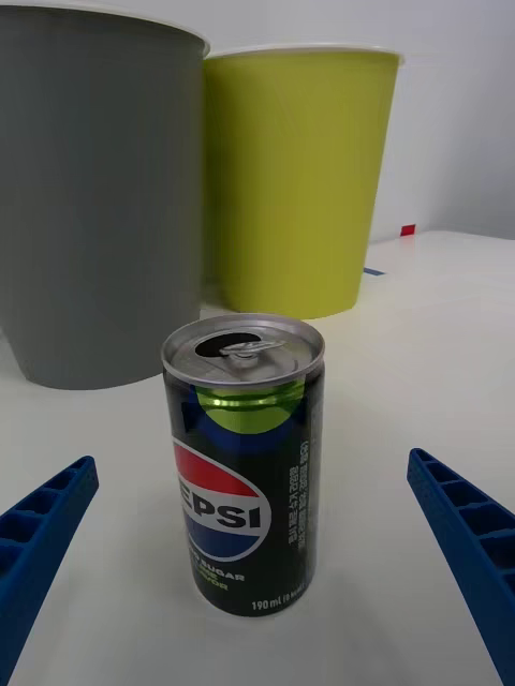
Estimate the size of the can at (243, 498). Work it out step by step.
Actual size ~ 11.3 cm
Opposite edges: (243, 314), (243, 615)
Size in the image = 615 - 314 = 301 px
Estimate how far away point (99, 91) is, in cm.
23.4
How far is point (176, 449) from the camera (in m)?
0.14
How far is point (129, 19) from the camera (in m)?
0.22
